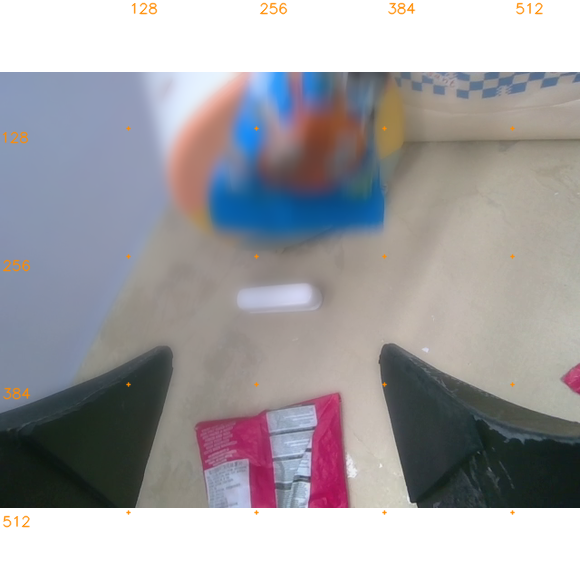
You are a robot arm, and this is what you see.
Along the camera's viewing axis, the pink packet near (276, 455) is 0.401 meters out.
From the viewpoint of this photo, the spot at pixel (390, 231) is 0.445 meters away.
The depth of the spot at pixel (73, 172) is 0.486 meters.
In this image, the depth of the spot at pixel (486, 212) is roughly 0.408 meters.
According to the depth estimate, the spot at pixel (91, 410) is 0.088 meters from the camera.
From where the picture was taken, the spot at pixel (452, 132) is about 0.404 meters away.
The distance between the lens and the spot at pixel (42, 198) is 0.466 meters.
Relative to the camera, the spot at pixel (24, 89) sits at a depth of 0.411 meters.
